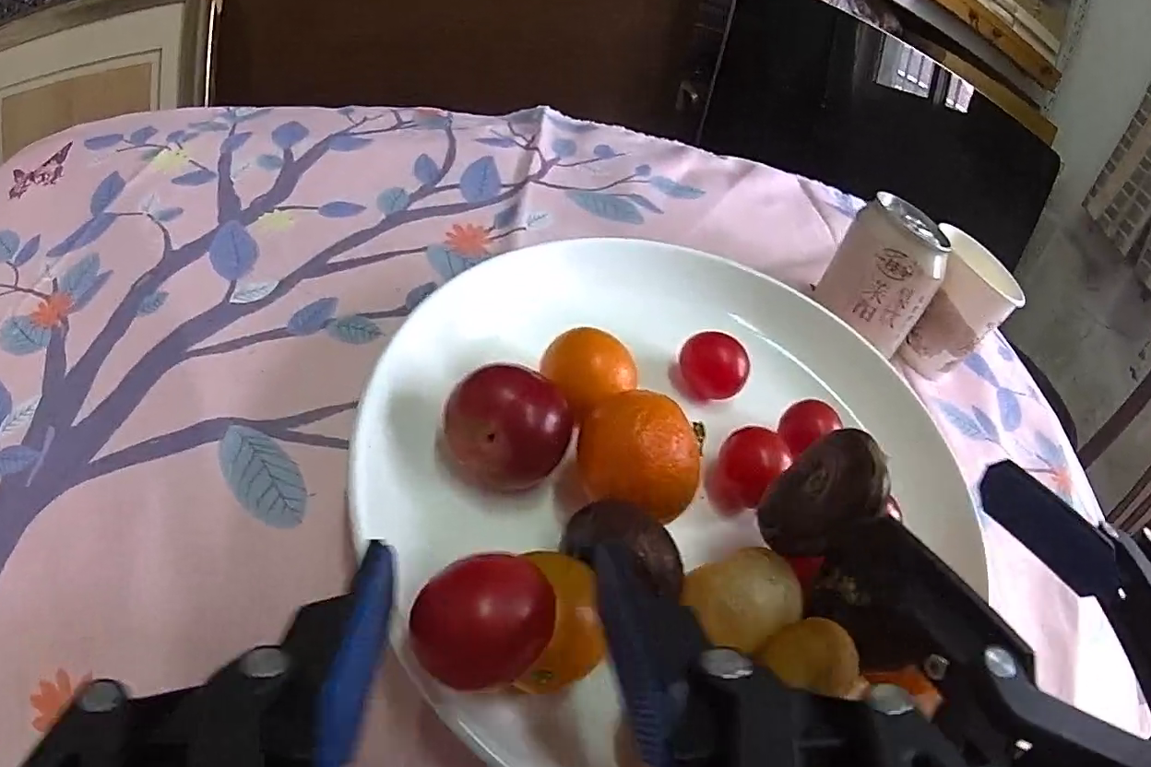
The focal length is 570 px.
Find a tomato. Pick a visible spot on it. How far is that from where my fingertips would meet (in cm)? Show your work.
Where the fingertips would meet: at (492, 565), depth ≈ 13.1 cm
Tomato: at (483, 618), depth ≈ 10.5 cm
Forward = object depth − fingertip depth = 10.5 − 13.1 = -2.6 cm
Right of the fingertips ≈ -0.2 cm
Down from the fingertips ≈ 0.4 cm
Straight-line distance = √(forward² + right² + down²) = √((-2.6)² + (-0.2)² + 0.4²) = 2.6 cm
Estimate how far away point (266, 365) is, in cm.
21.9
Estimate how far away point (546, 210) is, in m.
0.32
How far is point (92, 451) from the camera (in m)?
0.18
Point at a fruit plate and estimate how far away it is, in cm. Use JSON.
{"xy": [652, 293], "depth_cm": 25.6}
